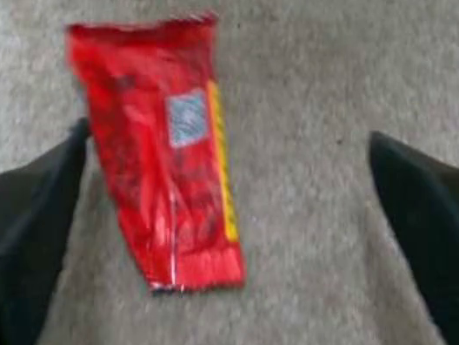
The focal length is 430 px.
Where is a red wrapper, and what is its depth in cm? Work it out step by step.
Position in the image: (147, 77)
Edge pixels: (100, 161), (225, 147)
Span in the image = sqrt((225 - 100)^2 + (161 - 147)^2) = 126 px
Real span: about 3.9 cm
Depth = focal length * real span / span in the image = 430 * 3.9 / 126 = 13.3 cm
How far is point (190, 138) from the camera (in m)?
0.14
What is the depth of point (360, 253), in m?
0.14
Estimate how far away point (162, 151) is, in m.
0.13
